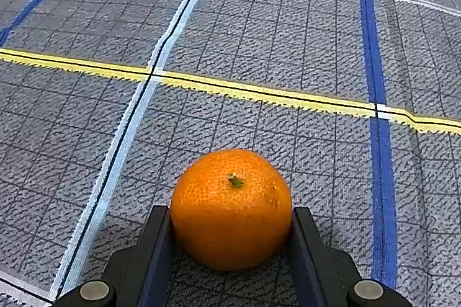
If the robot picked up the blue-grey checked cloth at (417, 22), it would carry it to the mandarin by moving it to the left in the frame.
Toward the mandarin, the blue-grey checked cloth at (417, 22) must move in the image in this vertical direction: down.
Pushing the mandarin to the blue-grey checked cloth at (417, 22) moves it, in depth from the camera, farther
